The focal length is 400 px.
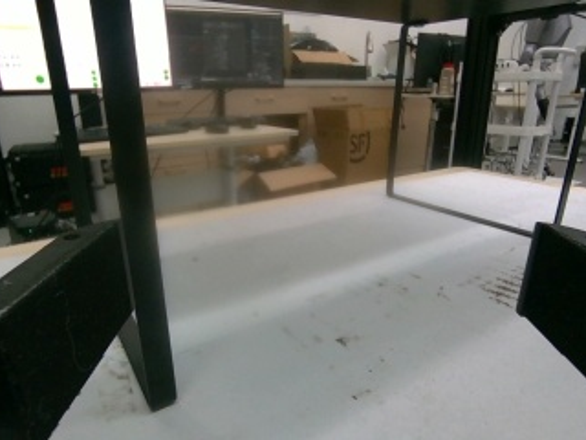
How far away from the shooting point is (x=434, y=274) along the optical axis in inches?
12.19

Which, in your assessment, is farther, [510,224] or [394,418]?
[510,224]

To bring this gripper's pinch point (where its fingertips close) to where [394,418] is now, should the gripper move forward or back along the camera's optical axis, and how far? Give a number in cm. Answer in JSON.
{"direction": "forward", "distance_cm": 6.2}

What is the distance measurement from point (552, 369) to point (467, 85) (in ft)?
2.026

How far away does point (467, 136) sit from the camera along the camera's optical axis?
2.390 feet

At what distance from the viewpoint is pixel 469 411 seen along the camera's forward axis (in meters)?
0.180

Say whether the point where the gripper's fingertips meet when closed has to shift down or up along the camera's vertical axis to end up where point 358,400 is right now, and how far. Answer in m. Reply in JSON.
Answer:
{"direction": "down", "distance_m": 0.077}

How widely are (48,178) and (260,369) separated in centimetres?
231.4

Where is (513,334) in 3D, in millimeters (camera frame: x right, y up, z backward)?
(129, -67, -235)

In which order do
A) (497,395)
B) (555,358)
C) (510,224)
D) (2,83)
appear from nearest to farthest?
(497,395)
(555,358)
(510,224)
(2,83)

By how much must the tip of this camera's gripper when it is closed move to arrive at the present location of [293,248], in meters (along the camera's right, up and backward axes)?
(-0.006, -0.018, -0.247)

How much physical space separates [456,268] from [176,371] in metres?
0.226

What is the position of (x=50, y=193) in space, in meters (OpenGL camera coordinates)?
(-1.315, 0.145, -2.114)

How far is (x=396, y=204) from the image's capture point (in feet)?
1.606

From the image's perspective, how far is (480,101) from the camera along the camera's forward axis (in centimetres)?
70.2

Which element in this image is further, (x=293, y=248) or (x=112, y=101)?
(x=293, y=248)

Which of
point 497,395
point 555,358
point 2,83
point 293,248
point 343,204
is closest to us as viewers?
point 497,395

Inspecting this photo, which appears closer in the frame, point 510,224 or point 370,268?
point 370,268

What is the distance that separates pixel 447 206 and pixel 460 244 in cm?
13.0

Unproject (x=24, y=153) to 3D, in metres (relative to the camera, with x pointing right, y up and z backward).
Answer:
(-1.415, 0.353, -2.052)

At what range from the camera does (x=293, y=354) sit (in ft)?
0.712

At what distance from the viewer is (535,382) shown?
0.650ft

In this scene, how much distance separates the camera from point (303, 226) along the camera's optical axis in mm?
414

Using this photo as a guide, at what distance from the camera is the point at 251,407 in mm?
181

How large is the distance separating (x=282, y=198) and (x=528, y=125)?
223.4 centimetres

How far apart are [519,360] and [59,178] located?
236.2 centimetres

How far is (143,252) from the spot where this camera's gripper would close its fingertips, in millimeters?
78
